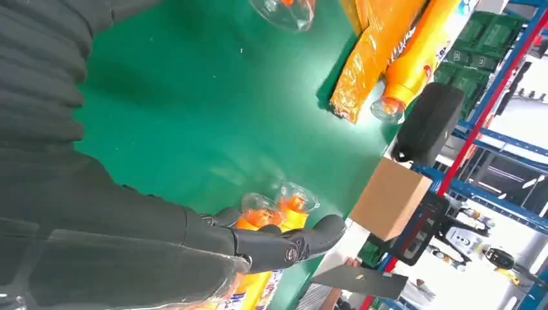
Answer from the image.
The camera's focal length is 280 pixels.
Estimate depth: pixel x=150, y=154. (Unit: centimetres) Roughly 23.1 centimetres.
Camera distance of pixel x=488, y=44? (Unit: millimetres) 2363 millimetres or so.
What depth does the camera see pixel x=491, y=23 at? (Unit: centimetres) About 230.0 centimetres from the camera.
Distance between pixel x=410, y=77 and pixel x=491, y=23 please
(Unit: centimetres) Best guess: 262.1 centimetres.
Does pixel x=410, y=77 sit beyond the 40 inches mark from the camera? no
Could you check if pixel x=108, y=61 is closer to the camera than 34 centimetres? yes
